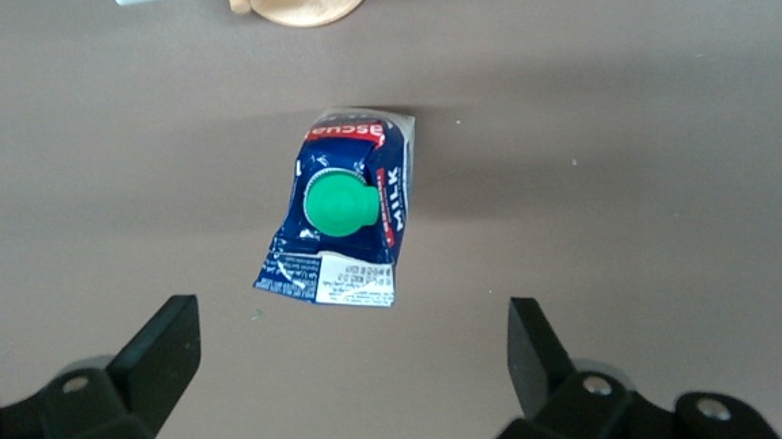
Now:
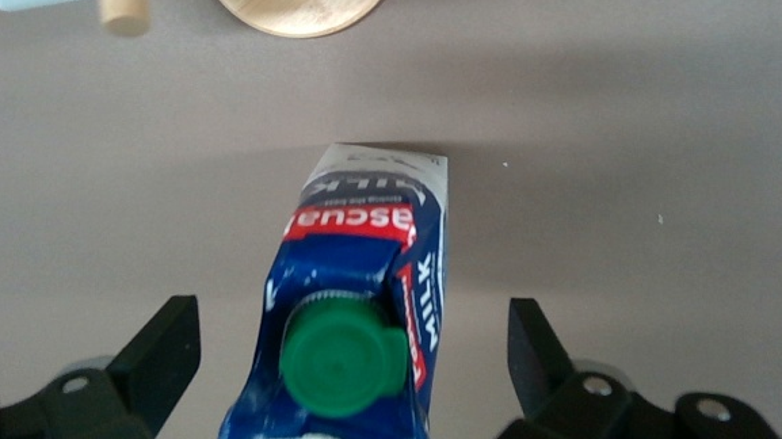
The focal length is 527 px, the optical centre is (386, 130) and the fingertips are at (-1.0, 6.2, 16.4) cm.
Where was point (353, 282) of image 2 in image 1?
[346, 165]
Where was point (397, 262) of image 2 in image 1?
[373, 156]
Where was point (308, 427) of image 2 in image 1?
[321, 247]
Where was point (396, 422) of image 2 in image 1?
[374, 244]
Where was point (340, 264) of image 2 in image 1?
[338, 154]
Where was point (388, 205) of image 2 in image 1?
[367, 123]
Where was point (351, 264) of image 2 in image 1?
[345, 155]
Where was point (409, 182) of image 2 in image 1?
[383, 119]
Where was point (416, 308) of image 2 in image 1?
[387, 199]
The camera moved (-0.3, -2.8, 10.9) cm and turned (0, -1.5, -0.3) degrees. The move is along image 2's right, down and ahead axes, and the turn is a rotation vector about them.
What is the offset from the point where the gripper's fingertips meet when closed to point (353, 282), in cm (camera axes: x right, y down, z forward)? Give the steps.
Same point in image 1: (346, 165)
Lens distortion: small
Corrected for the turn = (346, 165) rotated by (0, 1.5, 0.3) degrees = (360, 165)
Parallax in y = 165 − 282 = -117 px
Pixels from centre = 165 − 130 = 35 px
Depth = (focal length × move down − pixels from centre × move ahead) ÷ parallax = (527 × (-2.8) − 35 × 10.9) ÷ (-117) = (-1475.6 − 381.5) ÷ (-117) = -1857.1 ÷ (-117) = 15.9 cm
Right of the camera = (x − centre x) × depth ÷ focal length = (353 − 386) × 15.9 ÷ 527 = -1.0 cm
Down from the camera = (y − centre y) × depth ÷ focal length = (282 − 130) × 15.9 ÷ 527 = 4.6 cm
From the fingertips = (right, down, depth) − fingertips = (-1.0, 4.6, 15.9) − (-1.0, 6.2, 16.4) = (0.0, -1.6, -0.5) cm
Would the fingertips close on that exact spot? maybe
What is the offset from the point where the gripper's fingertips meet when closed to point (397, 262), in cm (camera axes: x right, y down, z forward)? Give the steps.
Same point in image 1: (373, 156)
Lens distortion: small
Corrected for the turn = (373, 156) rotated by (0, 1.5, 0.3) degrees = (387, 156)
Parallax in y = 156 − 262 = -106 px
Pixels from centre = 156 − 130 = 26 px
Depth = (focal length × move down − pixels from centre × move ahead) ÷ parallax = (527 × (-2.8) − 26 × 10.9) ÷ (-106) = (-1475.6 − 283.4) ÷ (-106) = -1759 ÷ (-106) = 16.6 cm
Right of the camera = (x − centre x) × depth ÷ focal length = (397 − 386) × 16.6 ÷ 527 = 0.3 cm
Down from the camera = (y − centre y) × depth ÷ focal length = (262 − 130) × 16.6 ÷ 527 = 4.2 cm
From the fingertips = (right, down, depth) − fingertips = (0.3, 4.2, 16.6) − (-1.0, 6.2, 16.4) = (1.3, -2.0, 0.2) cm
Would the fingertips close on that exact spot? no
